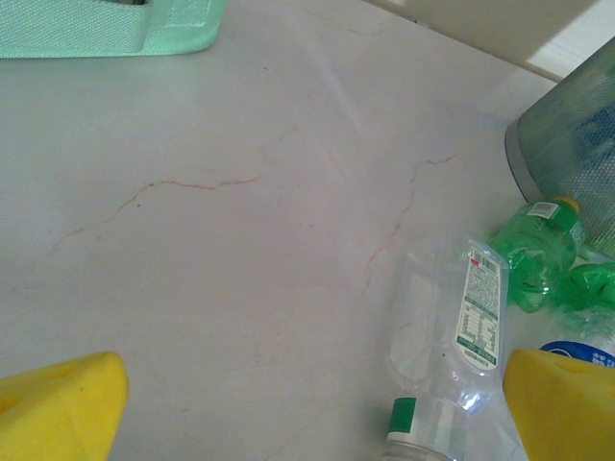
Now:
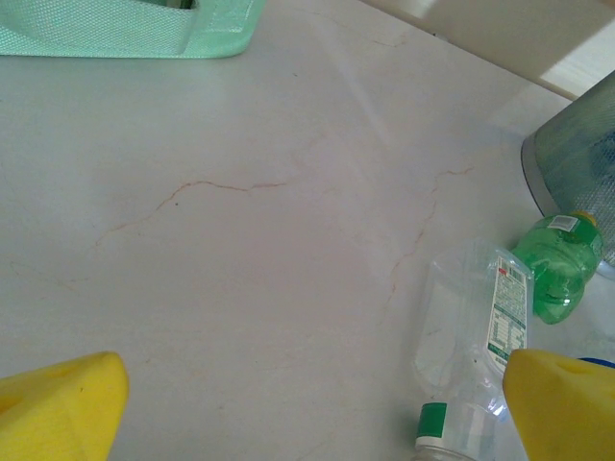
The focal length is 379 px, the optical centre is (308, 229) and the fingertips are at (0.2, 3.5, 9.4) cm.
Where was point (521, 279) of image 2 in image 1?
[494, 269]
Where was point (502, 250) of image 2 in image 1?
[475, 240]
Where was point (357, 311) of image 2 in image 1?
[329, 307]
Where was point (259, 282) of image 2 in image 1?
[225, 282]
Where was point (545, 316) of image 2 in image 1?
[524, 305]
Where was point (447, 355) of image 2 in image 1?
[417, 349]
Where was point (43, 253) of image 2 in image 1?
out of view
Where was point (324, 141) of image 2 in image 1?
[296, 135]
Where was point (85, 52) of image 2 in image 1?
[33, 52]
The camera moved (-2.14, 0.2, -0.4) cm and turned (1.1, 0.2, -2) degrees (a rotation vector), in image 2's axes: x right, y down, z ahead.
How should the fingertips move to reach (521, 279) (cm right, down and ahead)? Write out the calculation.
Match in image 1: (494, 269)
Lens distortion: small
Corrected for the turn = (494, 269) rotated by (-1.1, -0.2, 2) degrees = (491, 283)
Parallax in x = 491 - 521 = -30 px
Pixels from centre = 491 - 308 = 183 px
Depth = (focal length × move right - pixels from centre × move ahead) / parallax = (379 × (-2.14) - 183 × (-0.4)) / (-30) = (-811.06 - (-73.2)) / (-30) = -737.86 / (-30) = 24.6 cm
Right of the camera ≈ 14.0 cm
Down from the camera ≈ 3.2 cm
From the fingertips = (right, down, depth) - fingertips = (14.0, 3.2, 24.6) - (0.2, 3.5, 9.4) = (13.8, -0.3, 15.2) cm
Would closing now pinch that exact spot? no
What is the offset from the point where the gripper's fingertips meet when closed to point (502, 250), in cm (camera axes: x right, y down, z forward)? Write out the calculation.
Match in image 1: (475, 240)
Lens distortion: small
Corrected for the turn = (475, 240) rotated by (-1.1, -0.2, 2) degrees = (473, 253)
Parallax in x = 473 - 502 = -29 px
Pixels from centre = 473 - 308 = 165 px
Depth = (focal length × move right - pixels from centre × move ahead) / parallax = (379 × (-2.14) - 165 × (-0.4)) / (-29) = (-811.06 - (-66)) / (-29) = -745.06 / (-29) = 25.7 cm
Right of the camera = (x - centre x) × depth / focal length = (502 - 308) × 25.7 / 379 = 13.2 cm
Down from the camera = (y - centre y) × depth / focal length = (250 - 229) × 25.7 / 379 = 1.4 cm
From the fingertips = (right, down, depth) - fingertips = (13.2, 1.4, 25.7) - (0.2, 3.5, 9.4) = (13.0, -2.1, 16.3) cm
Would closing now pinch that exact spot? no
